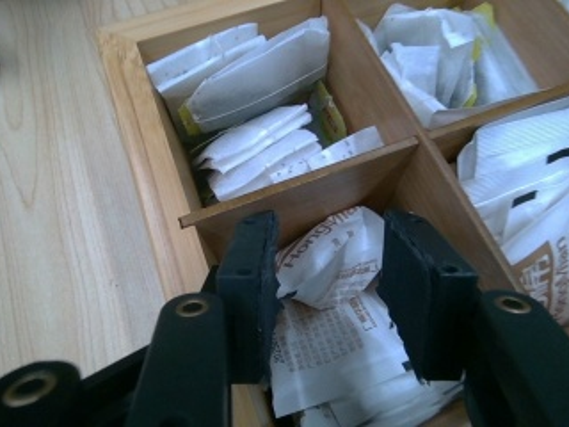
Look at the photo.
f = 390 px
camera-to-surface at (29, 187) distance (centimetres): 19.3
more distant: the surface at (235, 84) or the surface at (319, 88): surface at (319, 88)
d(the tea sachet at pixel (331, 258), the surface at (333, 50)) (centimetres): 7.7
the tea sachet at pixel (331, 258) camera distance (centimetres): 12.4
the surface at (214, 73) z distance from camera (centimetres): 13.1
d(the surface at (235, 84), the surface at (319, 88)) (centimetres): 3.8
